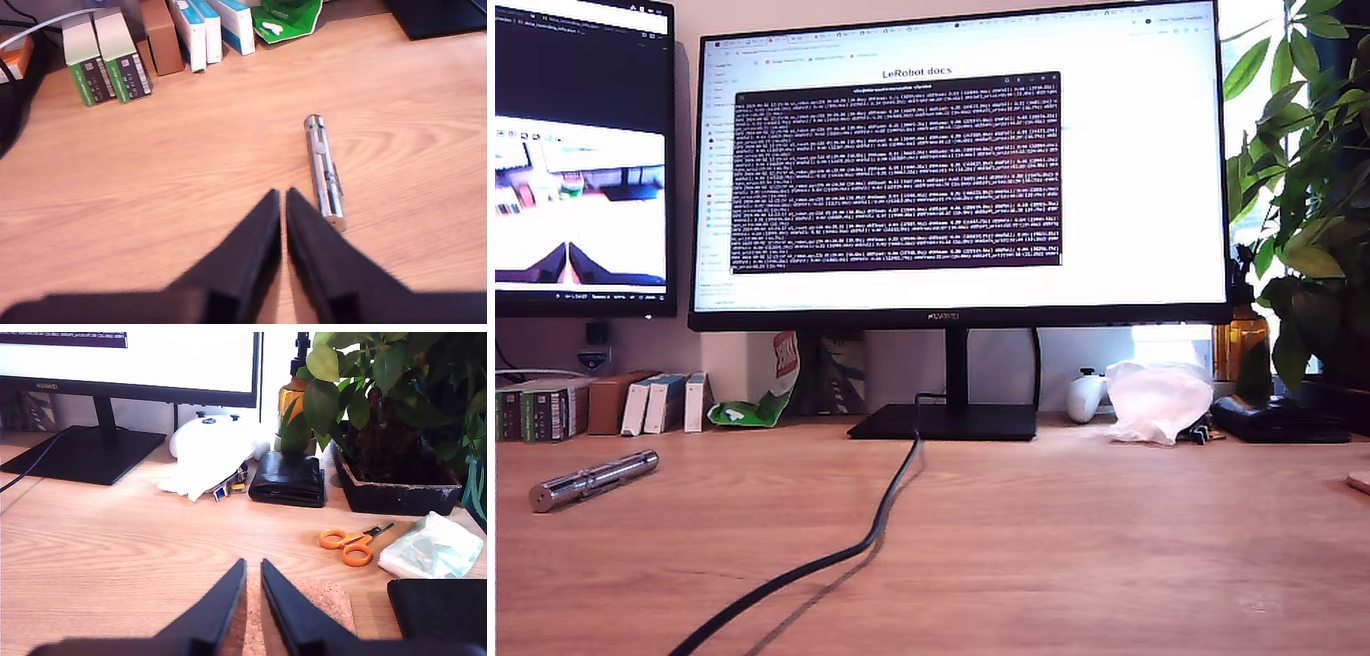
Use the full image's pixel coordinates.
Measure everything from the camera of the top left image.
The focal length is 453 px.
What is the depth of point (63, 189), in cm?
35.0
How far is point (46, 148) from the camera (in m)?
0.402
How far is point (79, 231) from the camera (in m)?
0.308
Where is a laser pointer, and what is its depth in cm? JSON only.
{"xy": [326, 174], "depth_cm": 29.9}
